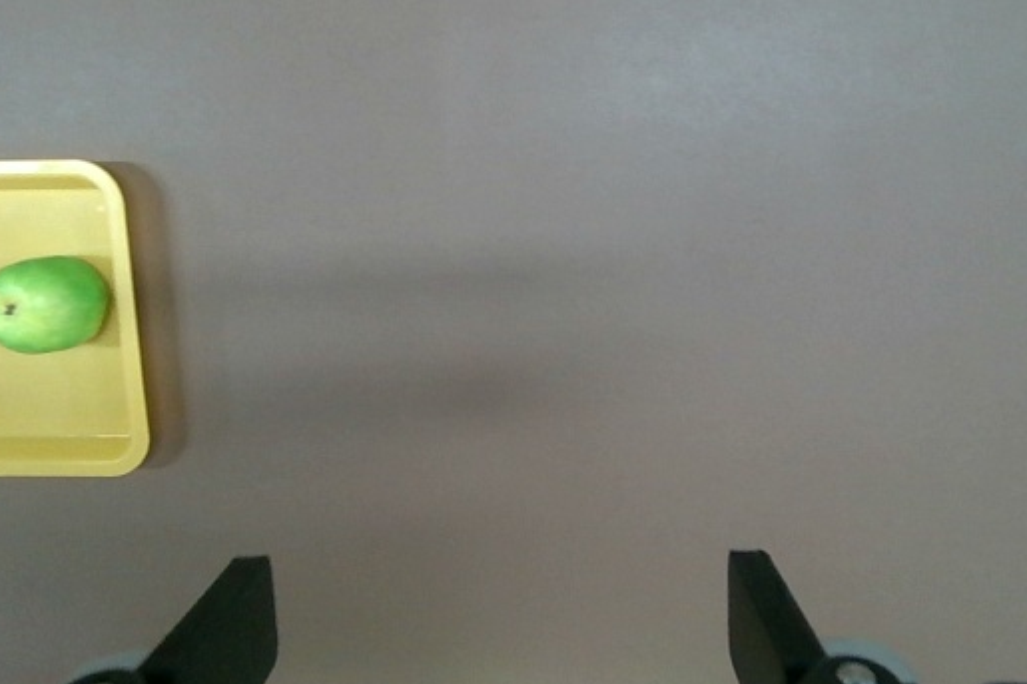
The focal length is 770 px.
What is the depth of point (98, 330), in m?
0.648
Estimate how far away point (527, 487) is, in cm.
65.6
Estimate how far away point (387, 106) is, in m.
0.607
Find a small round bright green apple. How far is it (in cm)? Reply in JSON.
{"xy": [44, 304], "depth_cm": 58.1}
